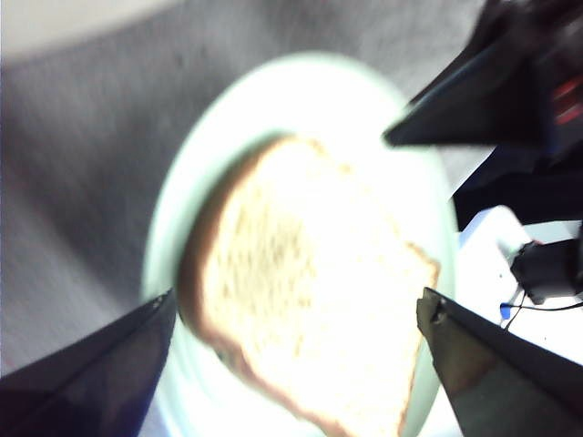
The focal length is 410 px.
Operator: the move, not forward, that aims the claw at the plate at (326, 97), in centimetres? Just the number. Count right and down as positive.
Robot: [1.6, -5.4]
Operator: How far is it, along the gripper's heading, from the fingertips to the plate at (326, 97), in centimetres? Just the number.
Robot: 12.8
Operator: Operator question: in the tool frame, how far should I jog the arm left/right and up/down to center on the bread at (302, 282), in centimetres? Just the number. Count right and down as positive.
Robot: [0.2, 2.1]
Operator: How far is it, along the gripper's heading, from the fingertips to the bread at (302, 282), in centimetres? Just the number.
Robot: 5.0
